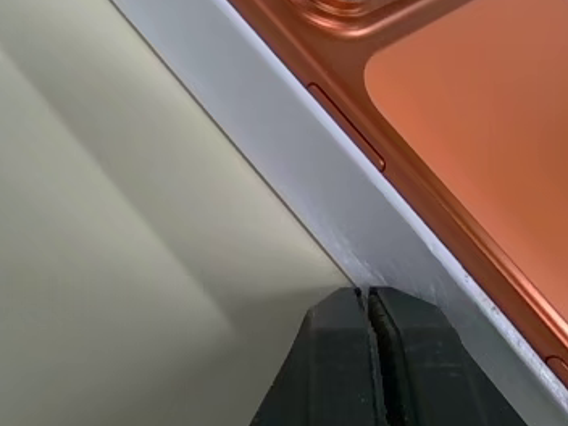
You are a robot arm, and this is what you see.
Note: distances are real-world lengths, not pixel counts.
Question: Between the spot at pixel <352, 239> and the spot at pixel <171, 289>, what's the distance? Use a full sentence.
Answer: The estimated distance from the spot at pixel <171, 289> to the spot at pixel <352, 239> is 1.1 inches.

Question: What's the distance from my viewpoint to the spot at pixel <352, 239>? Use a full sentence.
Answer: The image puts the spot at pixel <352, 239> at a depth of 3.9 inches.

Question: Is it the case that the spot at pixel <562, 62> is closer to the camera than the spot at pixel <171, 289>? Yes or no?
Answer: No

